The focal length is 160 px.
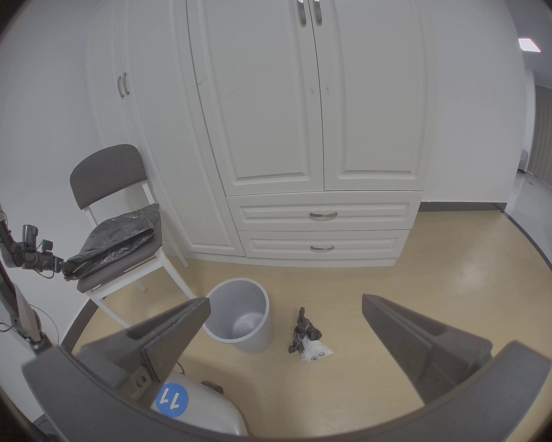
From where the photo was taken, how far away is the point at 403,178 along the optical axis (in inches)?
19.22

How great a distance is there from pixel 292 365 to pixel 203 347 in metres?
0.373

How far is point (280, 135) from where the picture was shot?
50.0 cm

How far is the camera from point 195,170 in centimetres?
63.1

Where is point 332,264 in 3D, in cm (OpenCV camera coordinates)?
(28.9, 22.6, 80.9)

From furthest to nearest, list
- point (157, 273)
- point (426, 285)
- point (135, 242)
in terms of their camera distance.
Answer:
1. point (157, 273)
2. point (426, 285)
3. point (135, 242)

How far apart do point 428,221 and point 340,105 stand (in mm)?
1168

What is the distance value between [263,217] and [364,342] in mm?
655

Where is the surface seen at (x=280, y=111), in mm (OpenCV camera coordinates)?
(12, -339, 455)

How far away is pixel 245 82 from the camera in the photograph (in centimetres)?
41.6

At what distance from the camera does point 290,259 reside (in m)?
0.836

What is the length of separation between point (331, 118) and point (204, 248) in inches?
35.52

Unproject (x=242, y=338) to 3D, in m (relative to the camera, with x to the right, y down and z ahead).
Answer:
(-0.095, 0.324, 0.398)

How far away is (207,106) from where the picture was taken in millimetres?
475

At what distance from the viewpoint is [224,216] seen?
2.448 ft

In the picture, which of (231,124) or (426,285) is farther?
(426,285)

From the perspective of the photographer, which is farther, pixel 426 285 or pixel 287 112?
pixel 426 285

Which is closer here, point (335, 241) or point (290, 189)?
point (290, 189)

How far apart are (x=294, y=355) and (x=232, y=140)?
2.673 feet

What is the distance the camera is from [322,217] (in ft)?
2.138

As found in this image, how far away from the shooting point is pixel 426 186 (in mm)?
958

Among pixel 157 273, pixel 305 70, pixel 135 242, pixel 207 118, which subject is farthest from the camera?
pixel 157 273

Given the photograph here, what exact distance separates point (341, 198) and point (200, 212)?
641mm
